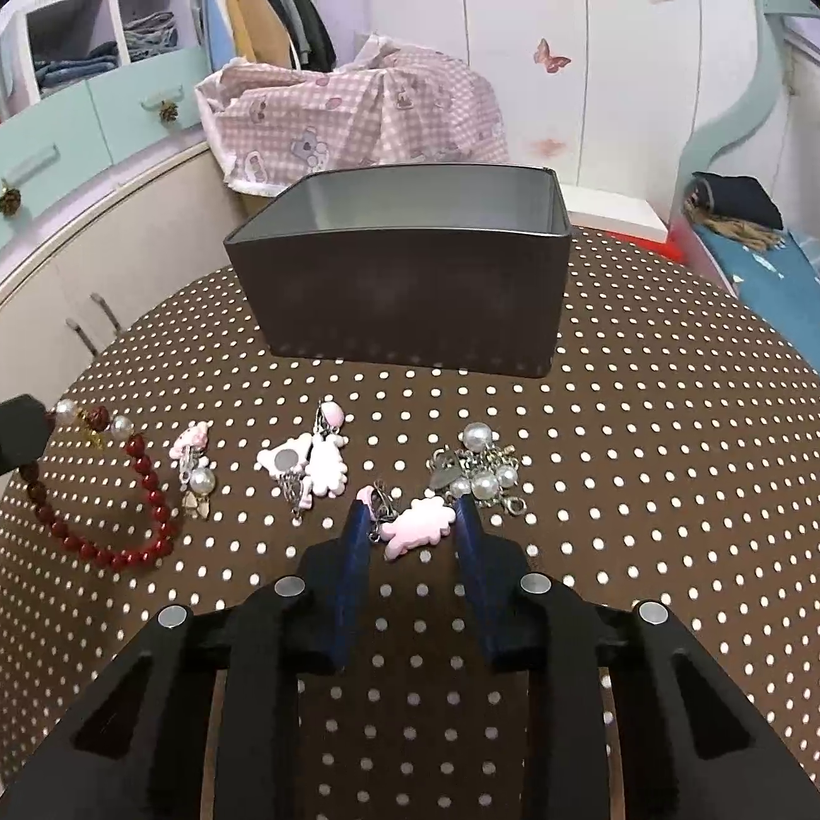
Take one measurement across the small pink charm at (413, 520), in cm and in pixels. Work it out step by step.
Real size ≈ 1.3 cm
Endpoints: (409, 507), (423, 545)
Apparent size = √((423 - 409)² + (545 - 507)²) = 40 px
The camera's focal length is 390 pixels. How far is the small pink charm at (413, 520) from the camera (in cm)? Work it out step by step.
Depth = focal length × real size / apparent size = 390 × 1.3 / 40 = 12.7 cm
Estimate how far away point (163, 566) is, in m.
0.13
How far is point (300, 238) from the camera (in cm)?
13.5
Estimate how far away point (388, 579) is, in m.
0.12
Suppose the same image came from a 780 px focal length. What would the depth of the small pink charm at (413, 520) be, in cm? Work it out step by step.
Depth = focal length × real size / apparent size = 780 × 1.3 / 40 = 25.4 cm
